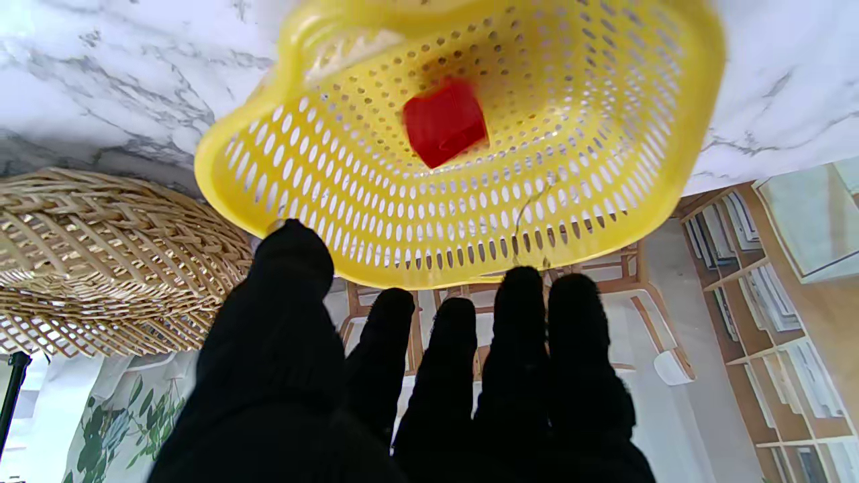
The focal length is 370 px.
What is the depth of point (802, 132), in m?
0.218
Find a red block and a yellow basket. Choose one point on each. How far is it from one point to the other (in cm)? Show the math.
Red block: pixel (443, 116), depth ≈ 16.3 cm
Yellow basket: pixel (592, 72), depth ≈ 15.2 cm
Gap in the image plane ≈ 6.3 cm
Depth gap = 16.3 − 15.2 = 1.1 cm
Distance = √(gap in the image plane² + depth gap²) = √(6.3² + 1.1²) = 6.4 cm
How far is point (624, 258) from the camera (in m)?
0.620
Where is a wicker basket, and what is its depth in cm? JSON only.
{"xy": [126, 259], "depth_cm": 19.5}
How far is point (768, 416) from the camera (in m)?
0.496
